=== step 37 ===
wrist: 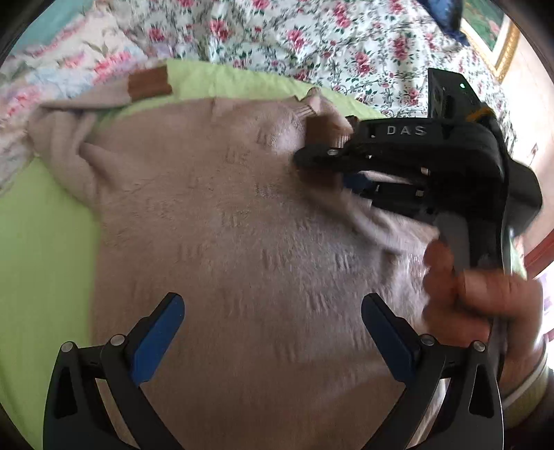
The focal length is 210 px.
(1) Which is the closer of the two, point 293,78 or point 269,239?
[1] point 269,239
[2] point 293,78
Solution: [1]
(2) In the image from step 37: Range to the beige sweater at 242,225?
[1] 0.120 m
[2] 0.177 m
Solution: [2]
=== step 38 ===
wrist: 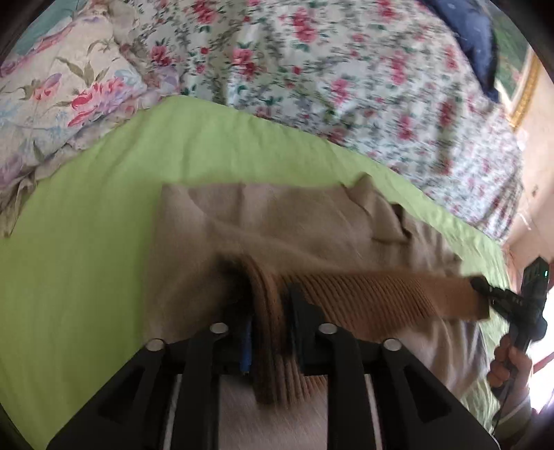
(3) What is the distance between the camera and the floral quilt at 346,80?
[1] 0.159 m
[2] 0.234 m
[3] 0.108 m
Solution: [2]
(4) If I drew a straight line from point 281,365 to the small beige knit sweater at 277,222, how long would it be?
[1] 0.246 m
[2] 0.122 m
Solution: [2]
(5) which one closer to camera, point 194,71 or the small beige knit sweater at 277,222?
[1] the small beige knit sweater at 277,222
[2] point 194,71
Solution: [1]
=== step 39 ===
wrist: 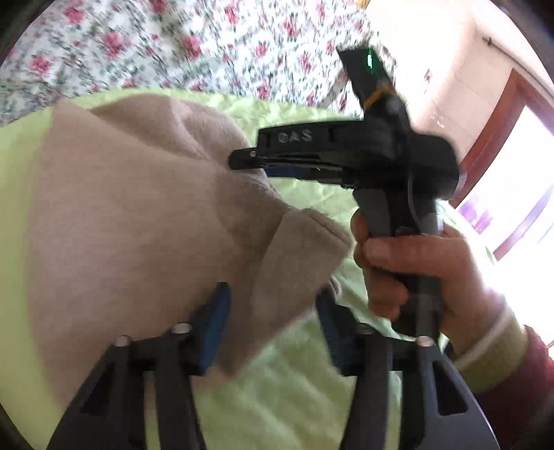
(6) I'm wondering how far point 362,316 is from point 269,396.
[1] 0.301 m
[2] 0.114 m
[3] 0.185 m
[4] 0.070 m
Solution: [2]
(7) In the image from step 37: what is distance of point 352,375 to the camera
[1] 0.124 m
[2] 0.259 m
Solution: [1]
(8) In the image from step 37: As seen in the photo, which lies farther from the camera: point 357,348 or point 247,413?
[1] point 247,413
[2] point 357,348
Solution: [2]
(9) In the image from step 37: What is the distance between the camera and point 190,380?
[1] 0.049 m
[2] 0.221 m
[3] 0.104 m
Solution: [3]
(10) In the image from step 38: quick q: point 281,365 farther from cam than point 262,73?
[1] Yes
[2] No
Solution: [2]
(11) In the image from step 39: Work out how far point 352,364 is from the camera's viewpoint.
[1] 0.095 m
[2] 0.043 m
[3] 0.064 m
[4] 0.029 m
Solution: [3]
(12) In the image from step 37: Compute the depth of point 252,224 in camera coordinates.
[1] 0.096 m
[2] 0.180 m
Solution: [2]
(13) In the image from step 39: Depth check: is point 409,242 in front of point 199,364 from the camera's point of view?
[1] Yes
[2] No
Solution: [2]
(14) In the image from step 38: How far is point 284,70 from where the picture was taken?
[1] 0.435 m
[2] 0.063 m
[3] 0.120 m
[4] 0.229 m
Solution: [4]
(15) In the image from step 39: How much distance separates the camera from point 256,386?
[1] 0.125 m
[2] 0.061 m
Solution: [1]
